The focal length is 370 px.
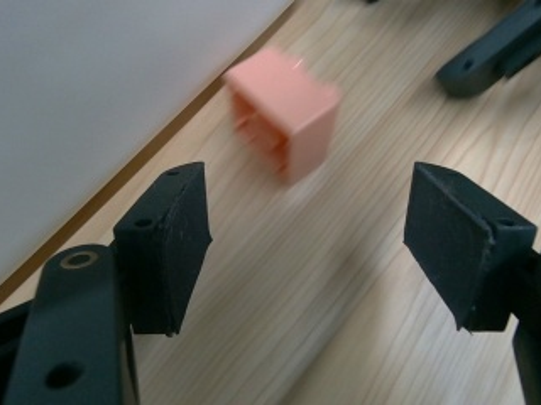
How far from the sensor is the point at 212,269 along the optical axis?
0.117 metres

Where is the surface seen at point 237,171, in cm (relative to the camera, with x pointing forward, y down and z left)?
(13.4, -1.1, 1.2)

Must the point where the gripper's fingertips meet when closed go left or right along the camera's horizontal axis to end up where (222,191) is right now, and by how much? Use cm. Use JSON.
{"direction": "left", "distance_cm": 2.6}

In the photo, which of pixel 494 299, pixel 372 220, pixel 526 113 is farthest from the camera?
pixel 526 113

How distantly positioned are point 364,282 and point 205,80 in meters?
0.090

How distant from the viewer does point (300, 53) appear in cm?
16.1

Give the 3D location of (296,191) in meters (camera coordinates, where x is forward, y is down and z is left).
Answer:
(0.130, -0.004, -0.009)

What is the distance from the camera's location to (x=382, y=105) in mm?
148

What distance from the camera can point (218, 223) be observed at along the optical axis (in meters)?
0.124

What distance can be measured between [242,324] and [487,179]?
10.2 centimetres

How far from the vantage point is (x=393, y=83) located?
6.06 inches

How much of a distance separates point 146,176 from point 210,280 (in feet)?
0.149

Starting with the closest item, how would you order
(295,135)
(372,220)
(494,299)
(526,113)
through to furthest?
(494,299), (295,135), (372,220), (526,113)

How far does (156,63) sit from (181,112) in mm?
39

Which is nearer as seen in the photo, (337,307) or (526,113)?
(337,307)

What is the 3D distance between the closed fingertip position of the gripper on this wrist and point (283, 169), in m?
0.019

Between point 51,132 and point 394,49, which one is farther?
point 394,49

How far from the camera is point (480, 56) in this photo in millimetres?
126

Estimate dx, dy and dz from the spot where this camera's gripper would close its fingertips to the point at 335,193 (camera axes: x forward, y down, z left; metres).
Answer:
(0.022, 0.001, -0.014)

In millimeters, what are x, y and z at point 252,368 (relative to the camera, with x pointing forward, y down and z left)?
(104, 47, 5)

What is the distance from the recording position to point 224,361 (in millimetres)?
105

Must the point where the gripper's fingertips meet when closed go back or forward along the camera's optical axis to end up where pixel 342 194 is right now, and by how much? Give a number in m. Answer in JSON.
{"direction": "forward", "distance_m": 0.022}

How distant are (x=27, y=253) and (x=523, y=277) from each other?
12.3cm

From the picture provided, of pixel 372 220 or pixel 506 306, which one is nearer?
pixel 506 306

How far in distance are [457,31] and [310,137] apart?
114 millimetres

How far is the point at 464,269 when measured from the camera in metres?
0.075

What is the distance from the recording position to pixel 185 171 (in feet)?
0.322
